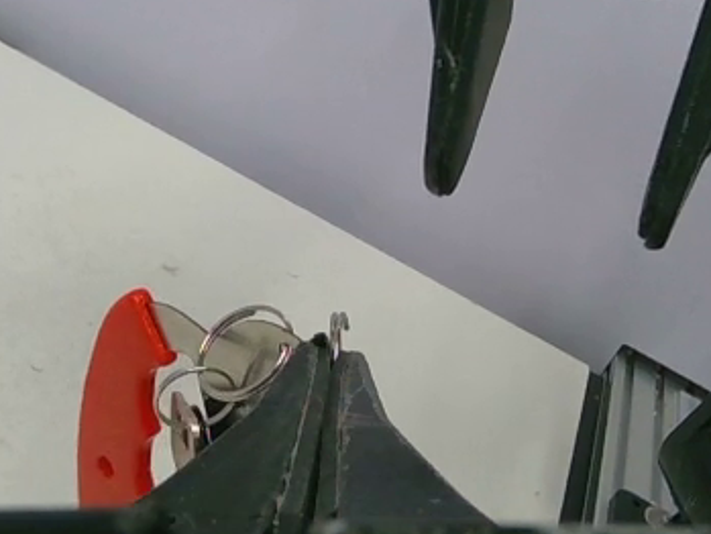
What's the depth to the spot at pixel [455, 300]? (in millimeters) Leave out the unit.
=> 702
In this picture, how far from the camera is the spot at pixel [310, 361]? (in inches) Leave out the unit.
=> 5.3
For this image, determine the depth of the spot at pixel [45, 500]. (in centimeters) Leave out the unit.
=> 38.7
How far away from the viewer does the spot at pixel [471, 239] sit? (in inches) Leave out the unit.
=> 29.6
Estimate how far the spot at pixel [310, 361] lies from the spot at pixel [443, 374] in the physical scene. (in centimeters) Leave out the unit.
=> 47.9
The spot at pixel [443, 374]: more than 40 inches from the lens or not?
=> nope
